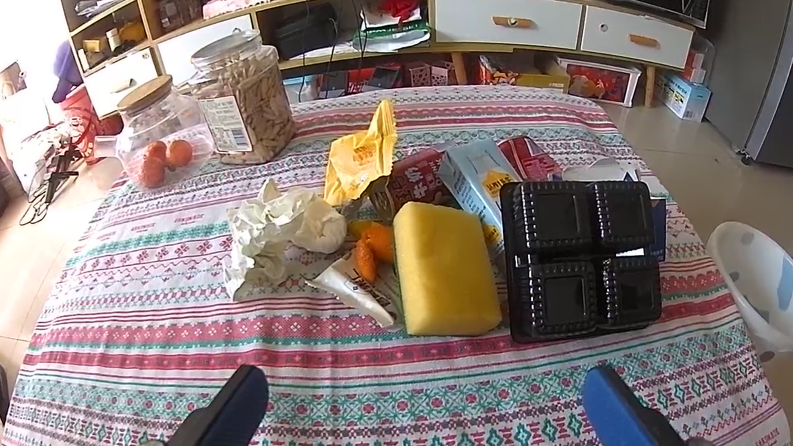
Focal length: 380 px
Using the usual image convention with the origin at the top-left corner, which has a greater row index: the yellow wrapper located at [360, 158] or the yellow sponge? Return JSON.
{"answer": "the yellow sponge"}
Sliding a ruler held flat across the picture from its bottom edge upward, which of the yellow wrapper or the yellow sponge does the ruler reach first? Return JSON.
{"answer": "the yellow sponge"}
